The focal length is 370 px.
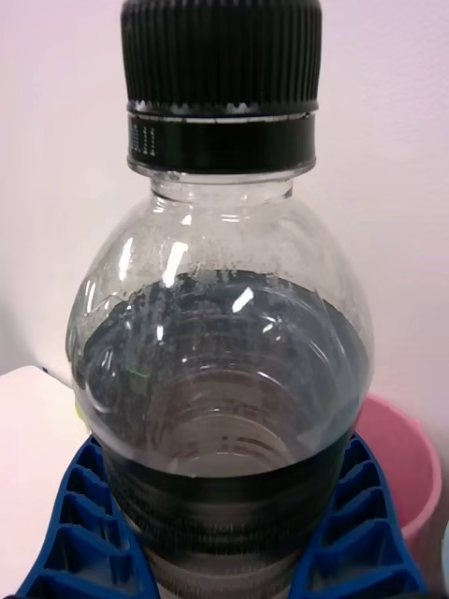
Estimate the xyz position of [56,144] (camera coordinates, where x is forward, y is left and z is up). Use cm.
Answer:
(51.6, 23.2, 22.3)

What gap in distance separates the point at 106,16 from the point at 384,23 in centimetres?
28.6

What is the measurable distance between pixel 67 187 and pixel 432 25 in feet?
1.561

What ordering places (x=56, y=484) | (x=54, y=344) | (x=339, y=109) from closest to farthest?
(x=339, y=109)
(x=56, y=484)
(x=54, y=344)

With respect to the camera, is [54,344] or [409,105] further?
[54,344]

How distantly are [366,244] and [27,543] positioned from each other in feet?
1.768

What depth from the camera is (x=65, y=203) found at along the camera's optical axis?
55.9 cm

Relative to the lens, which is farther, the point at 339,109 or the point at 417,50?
the point at 339,109

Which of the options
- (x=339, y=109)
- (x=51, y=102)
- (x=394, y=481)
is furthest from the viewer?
(x=51, y=102)

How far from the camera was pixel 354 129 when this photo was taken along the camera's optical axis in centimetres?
26.7

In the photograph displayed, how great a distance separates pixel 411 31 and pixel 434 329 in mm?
202

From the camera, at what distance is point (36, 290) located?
75.2 centimetres

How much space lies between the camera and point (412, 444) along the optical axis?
0.283 m

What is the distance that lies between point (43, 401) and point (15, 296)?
0.840ft

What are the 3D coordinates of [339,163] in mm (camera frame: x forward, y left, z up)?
(283, -92, 108)

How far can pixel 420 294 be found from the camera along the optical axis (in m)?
0.277

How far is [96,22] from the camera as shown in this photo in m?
0.381

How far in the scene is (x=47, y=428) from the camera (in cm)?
68.8

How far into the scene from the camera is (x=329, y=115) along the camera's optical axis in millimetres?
274

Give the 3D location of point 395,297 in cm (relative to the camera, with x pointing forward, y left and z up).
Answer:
(29.0, -13.8, 0.4)

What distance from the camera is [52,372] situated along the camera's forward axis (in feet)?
2.867

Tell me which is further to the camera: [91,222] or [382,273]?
[91,222]

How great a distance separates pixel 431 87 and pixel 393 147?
39mm
